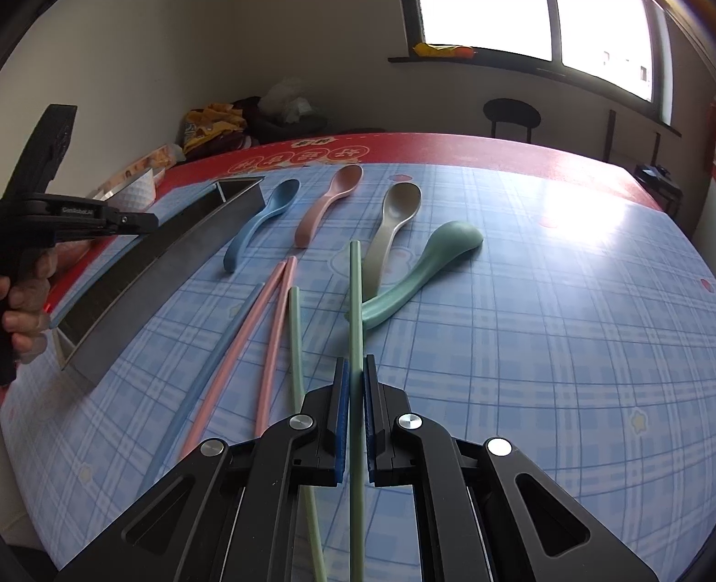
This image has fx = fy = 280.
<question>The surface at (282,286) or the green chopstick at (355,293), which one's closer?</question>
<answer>green chopstick at (355,293)</answer>
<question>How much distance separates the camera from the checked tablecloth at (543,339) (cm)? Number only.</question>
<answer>14.8</answer>
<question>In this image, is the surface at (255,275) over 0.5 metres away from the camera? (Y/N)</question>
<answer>N</answer>
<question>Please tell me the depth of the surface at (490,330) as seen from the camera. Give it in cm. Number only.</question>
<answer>15.9</answer>
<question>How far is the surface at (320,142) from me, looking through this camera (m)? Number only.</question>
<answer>0.530</answer>
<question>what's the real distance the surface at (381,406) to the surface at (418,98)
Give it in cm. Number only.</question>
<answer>128.4</answer>
